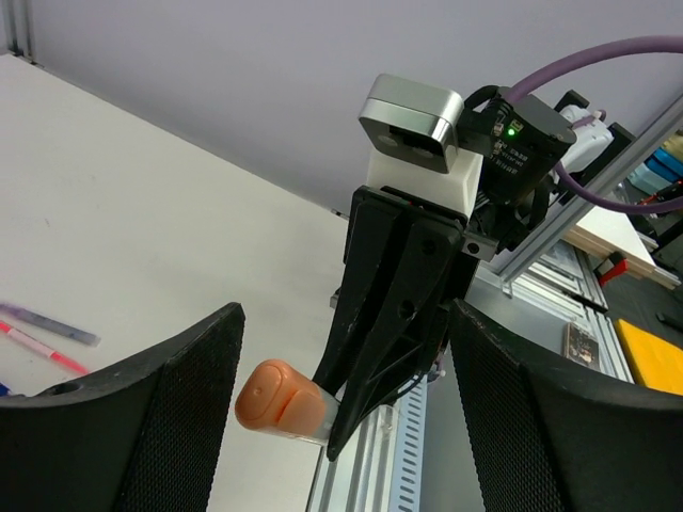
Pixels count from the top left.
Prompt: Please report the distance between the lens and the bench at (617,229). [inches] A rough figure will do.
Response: 44 in

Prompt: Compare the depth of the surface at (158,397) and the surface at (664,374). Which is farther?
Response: the surface at (664,374)

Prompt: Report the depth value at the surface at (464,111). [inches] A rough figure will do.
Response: 7 in

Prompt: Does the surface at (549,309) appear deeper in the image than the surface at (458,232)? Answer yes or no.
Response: yes

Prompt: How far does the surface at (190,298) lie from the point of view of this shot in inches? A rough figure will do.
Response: 21 in

